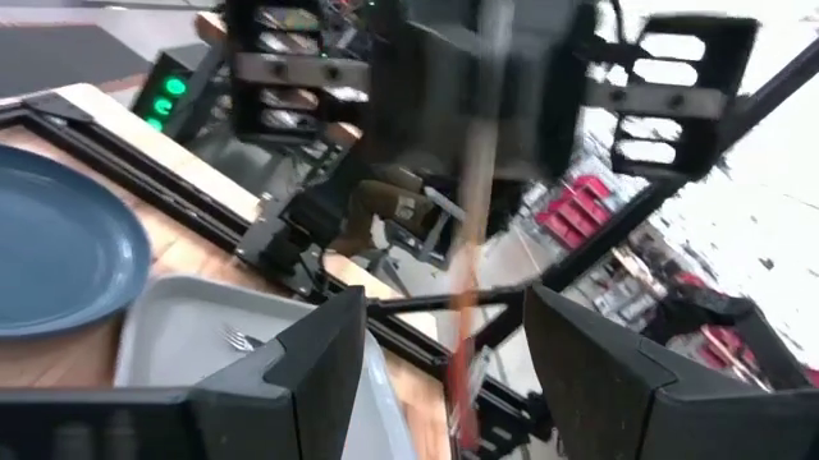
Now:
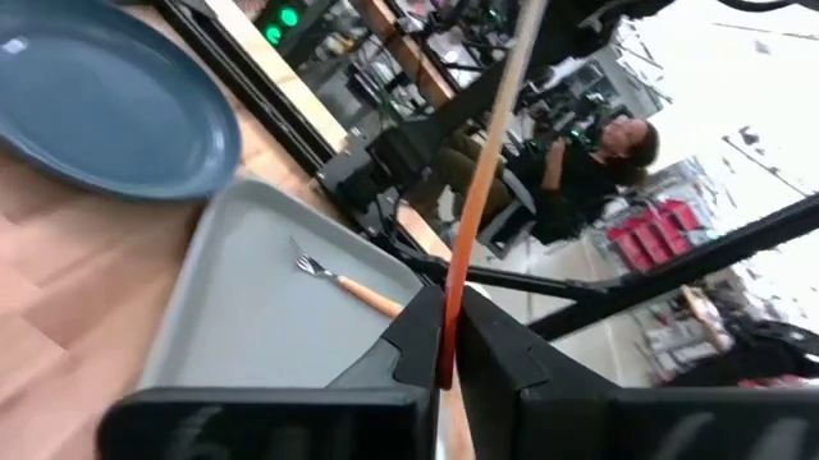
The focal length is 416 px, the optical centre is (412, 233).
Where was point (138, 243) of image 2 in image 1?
[59, 377]
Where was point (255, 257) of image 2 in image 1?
[189, 352]
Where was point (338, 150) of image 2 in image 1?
[252, 219]
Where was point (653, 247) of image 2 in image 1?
[578, 221]
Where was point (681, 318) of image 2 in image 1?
[619, 279]
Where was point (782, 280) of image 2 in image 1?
[688, 223]
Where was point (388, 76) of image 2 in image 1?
[290, 121]
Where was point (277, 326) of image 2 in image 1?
hidden
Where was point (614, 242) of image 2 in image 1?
[544, 225]
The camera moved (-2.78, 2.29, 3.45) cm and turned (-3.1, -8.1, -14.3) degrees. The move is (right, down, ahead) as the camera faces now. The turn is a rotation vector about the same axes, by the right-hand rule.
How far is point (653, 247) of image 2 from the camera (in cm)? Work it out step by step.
Same point in image 1: (578, 221)
Lens distortion: small
Without the rotation = (578, 221) rotated by (3.1, 8.1, 14.3) degrees = (651, 249)
Disparity in x = 651 - 653 = -2 px, too small to triangulate
Depth by eye ≈ 516.7 cm
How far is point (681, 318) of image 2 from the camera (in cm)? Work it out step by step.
Same point in image 1: (619, 279)
Lens distortion: small
Without the rotation = (619, 279) rotated by (3.1, 8.1, 14.3) degrees = (679, 320)
Disparity in x = 679 - 681 = -2 px, too small to triangulate
Depth by eye ≈ 480.4 cm
